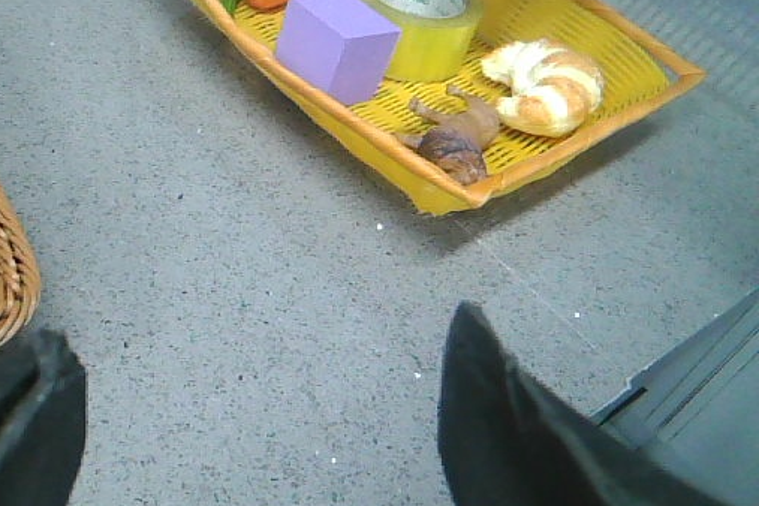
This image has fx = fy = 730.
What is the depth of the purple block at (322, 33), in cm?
53.1
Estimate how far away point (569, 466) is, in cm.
7.9
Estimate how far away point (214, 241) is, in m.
0.441
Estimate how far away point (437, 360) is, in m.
0.404
